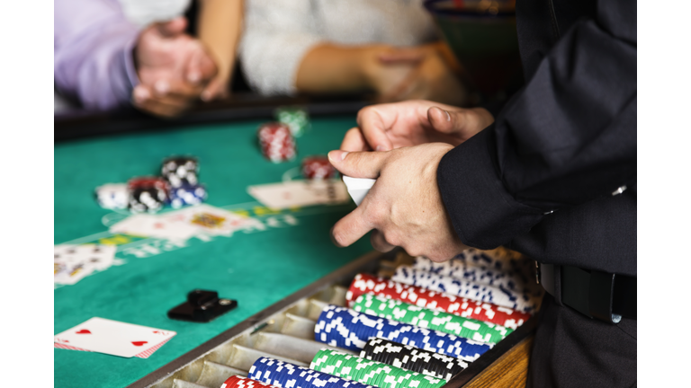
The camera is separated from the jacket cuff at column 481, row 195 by 78.5 centimeters.
